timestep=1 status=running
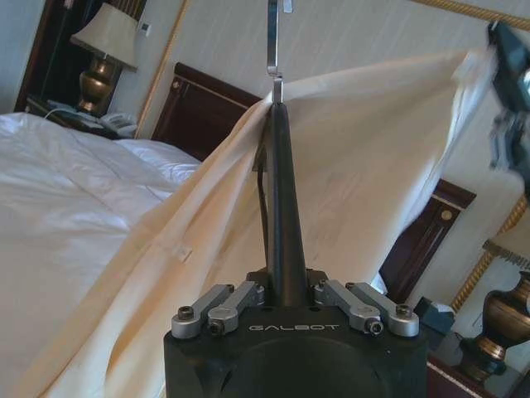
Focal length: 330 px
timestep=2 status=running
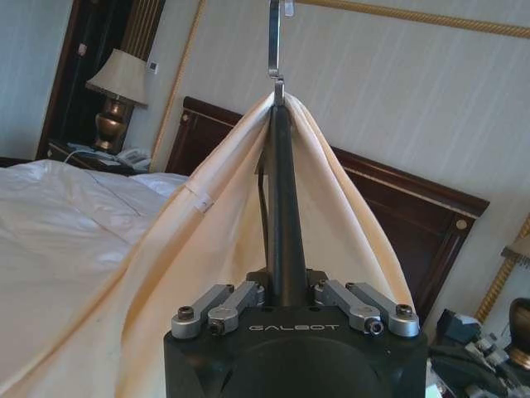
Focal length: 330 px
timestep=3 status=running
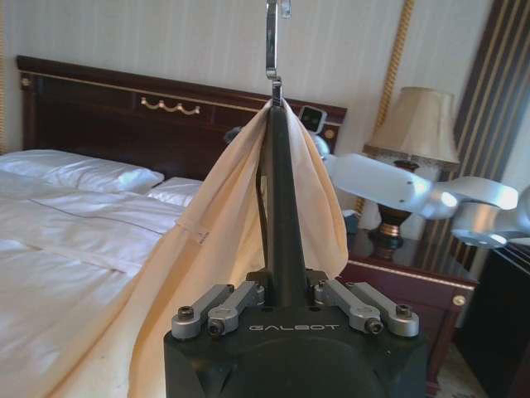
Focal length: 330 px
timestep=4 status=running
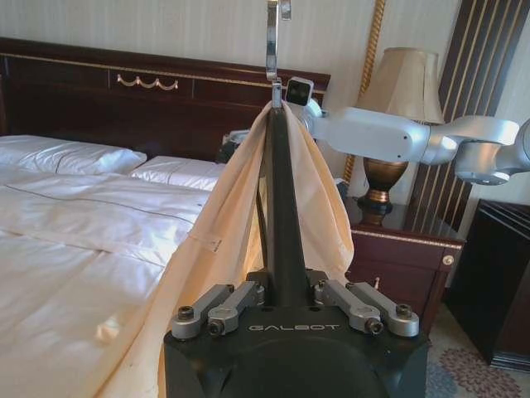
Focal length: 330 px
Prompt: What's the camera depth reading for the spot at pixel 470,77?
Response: 1.62 meters.

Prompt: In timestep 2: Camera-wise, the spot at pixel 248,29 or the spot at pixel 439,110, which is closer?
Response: The spot at pixel 439,110.

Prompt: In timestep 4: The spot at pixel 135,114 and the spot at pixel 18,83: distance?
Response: 0.70 meters.

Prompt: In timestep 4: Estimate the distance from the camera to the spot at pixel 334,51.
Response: 1.68 meters.

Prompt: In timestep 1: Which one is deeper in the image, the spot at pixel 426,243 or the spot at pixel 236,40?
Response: The spot at pixel 236,40.

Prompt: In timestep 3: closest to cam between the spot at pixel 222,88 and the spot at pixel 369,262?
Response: The spot at pixel 369,262.

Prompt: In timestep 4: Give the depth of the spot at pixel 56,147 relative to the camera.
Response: 1.71 meters.

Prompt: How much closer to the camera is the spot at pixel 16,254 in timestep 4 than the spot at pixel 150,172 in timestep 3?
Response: 1.12 meters.

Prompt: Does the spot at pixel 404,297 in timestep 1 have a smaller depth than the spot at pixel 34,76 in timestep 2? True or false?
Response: True.

